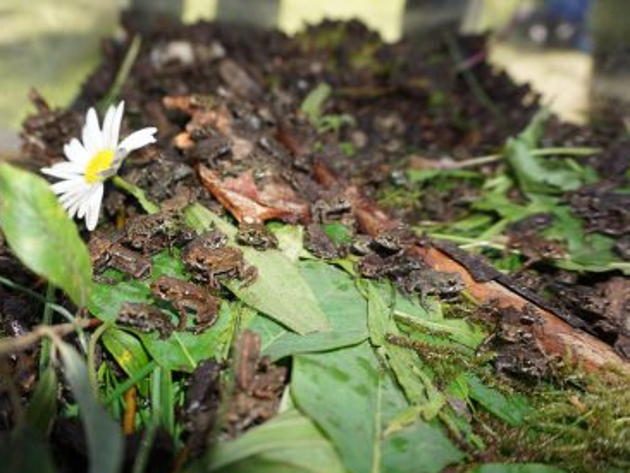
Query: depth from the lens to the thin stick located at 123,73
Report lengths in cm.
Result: 24.3 centimetres.
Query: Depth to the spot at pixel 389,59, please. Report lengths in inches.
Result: 10.1 inches.
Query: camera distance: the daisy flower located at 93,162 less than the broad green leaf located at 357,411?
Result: No.
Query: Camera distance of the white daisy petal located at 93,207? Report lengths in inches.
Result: 6.7 inches.
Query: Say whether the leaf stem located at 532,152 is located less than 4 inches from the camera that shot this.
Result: No.
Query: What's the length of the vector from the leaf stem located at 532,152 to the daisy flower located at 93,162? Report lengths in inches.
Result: 4.1 inches.
